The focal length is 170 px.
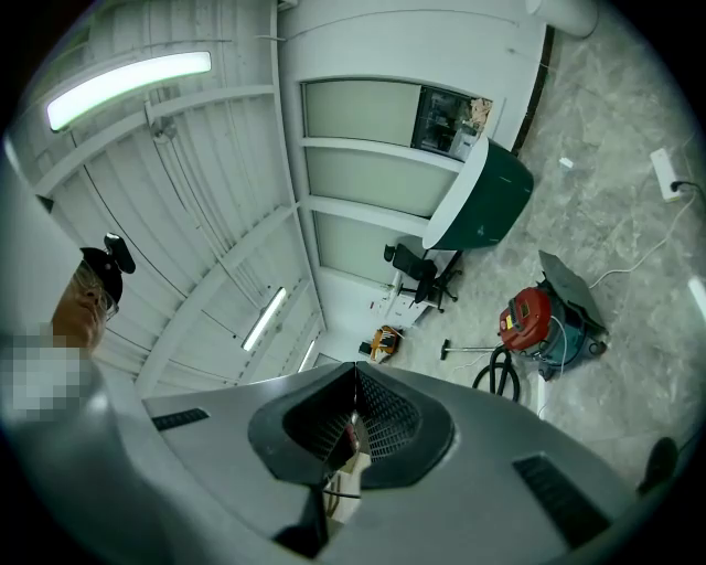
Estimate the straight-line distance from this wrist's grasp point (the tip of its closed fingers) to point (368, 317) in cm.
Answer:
472.0

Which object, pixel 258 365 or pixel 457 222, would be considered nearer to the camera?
pixel 457 222

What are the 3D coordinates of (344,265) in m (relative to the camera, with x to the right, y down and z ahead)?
(-0.180, -0.378, 3.668)

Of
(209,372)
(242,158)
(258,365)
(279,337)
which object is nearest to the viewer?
(242,158)

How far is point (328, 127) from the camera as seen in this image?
168.0 cm

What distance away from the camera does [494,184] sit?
3.115 ft

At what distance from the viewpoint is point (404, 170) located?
1837 mm

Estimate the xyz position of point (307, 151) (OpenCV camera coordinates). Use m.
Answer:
(-0.660, -1.893, 2.006)

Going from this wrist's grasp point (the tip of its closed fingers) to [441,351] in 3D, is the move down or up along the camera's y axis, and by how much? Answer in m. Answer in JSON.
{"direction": "down", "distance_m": 0.752}

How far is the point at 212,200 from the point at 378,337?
4.74 meters

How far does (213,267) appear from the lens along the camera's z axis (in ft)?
5.38

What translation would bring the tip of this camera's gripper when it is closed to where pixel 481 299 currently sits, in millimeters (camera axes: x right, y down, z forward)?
(1288, 118, 1310)

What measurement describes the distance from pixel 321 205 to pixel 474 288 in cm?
244.6

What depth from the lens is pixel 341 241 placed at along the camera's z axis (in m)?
3.15

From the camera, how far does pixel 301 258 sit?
351.0 centimetres

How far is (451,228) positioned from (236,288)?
2698 millimetres

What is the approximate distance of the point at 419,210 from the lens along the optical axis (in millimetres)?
2198

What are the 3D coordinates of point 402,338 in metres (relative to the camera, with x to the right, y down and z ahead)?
(1.345, 1.526, 4.330)

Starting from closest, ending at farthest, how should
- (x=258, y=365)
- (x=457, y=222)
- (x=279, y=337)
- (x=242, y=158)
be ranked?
(x=457, y=222) < (x=242, y=158) < (x=258, y=365) < (x=279, y=337)

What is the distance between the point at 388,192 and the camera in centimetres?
215.7

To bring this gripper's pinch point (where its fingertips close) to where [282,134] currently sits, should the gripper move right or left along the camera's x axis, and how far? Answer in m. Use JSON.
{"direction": "left", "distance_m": 0.880}

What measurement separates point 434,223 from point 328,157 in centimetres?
170.2

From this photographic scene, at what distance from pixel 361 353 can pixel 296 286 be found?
3927 millimetres

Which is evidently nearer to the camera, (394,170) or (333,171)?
(394,170)

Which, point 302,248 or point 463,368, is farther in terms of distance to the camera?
point 302,248

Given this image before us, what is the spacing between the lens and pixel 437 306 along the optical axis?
2.51 meters

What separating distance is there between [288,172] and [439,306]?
2942 millimetres
